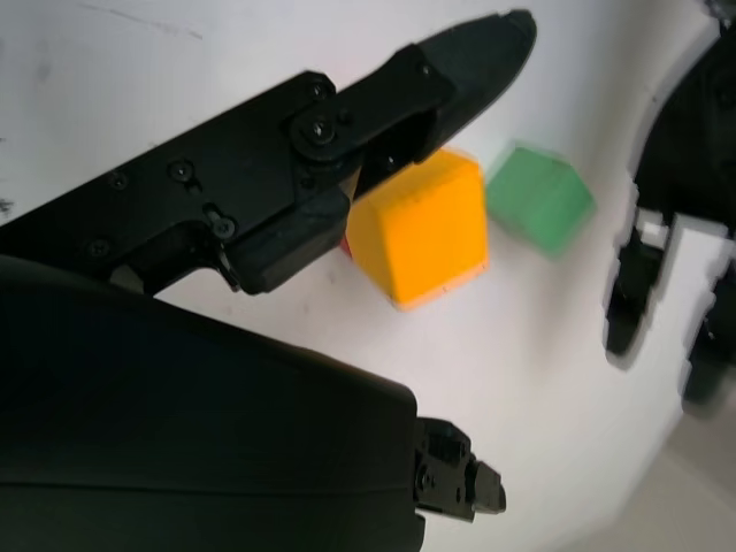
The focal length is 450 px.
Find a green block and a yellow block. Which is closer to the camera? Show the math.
Green block: pixel (537, 196), depth ≈ 26.6 cm
Yellow block: pixel (418, 238), depth ≈ 17.2 cm
Depths: 17.2 < 26.6
Answer: yellow block
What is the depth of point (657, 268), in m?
0.247
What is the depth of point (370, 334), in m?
0.319
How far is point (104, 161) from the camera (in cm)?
19.5
